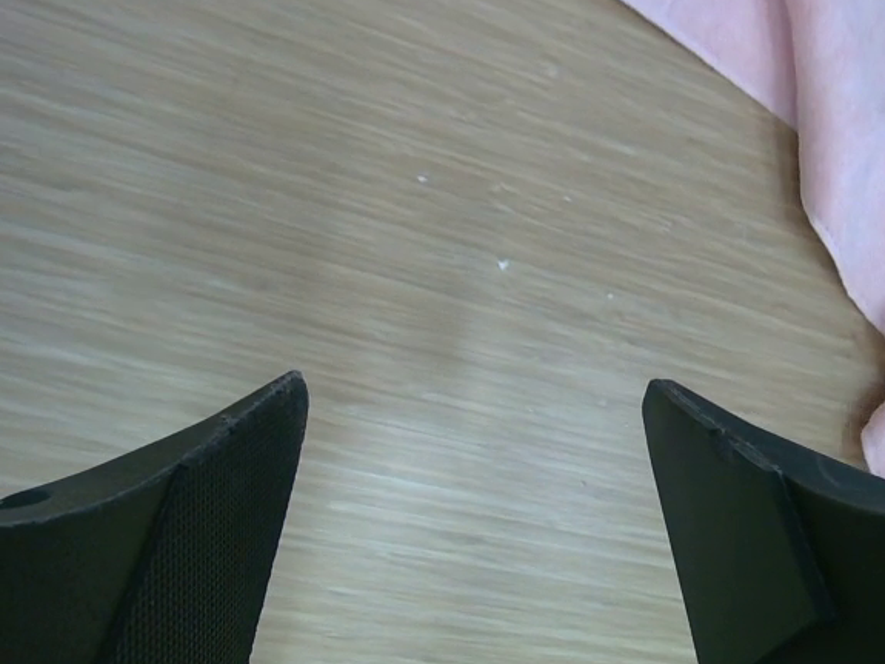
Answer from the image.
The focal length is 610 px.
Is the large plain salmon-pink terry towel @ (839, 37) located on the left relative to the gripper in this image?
no
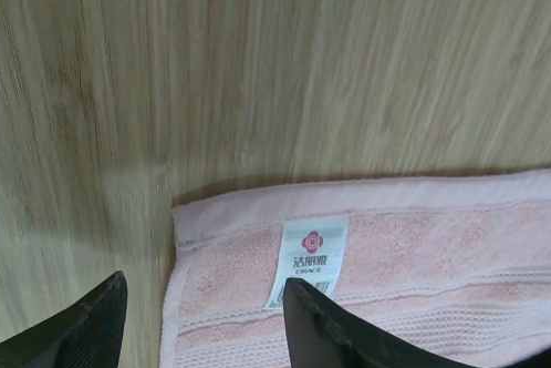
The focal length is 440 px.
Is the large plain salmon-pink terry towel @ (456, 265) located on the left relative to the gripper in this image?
no
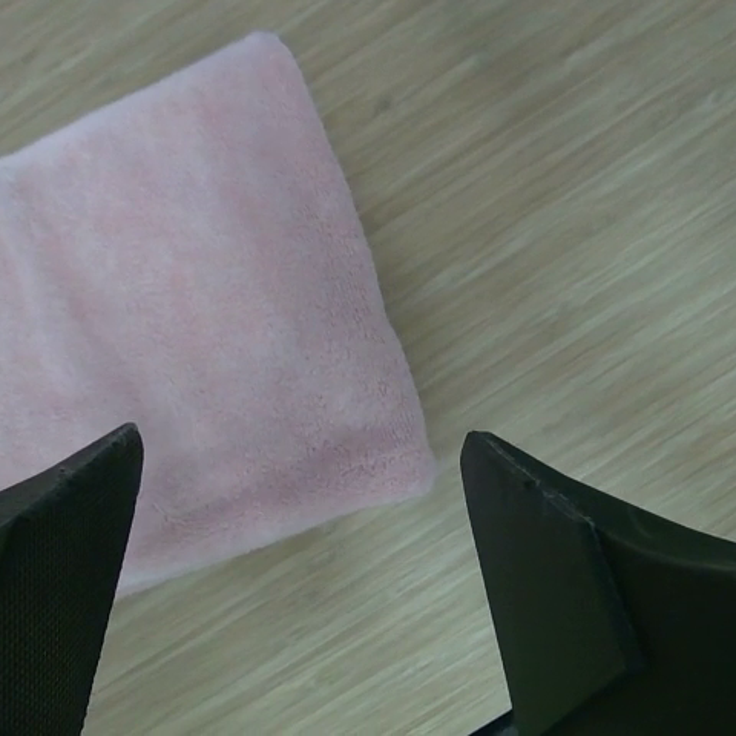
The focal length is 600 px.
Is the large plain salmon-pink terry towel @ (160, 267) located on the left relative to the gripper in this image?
yes
